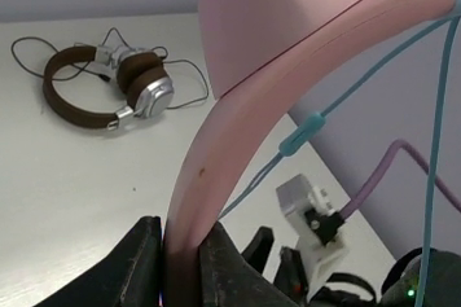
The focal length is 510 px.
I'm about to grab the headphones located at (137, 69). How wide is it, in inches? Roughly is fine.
8 inches

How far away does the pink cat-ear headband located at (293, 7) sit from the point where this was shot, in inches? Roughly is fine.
Approximately 4 inches.

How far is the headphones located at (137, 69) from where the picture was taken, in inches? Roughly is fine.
It's roughly 31 inches from the lens.

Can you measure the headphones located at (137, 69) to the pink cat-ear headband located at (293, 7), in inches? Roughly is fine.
Close to 27 inches.

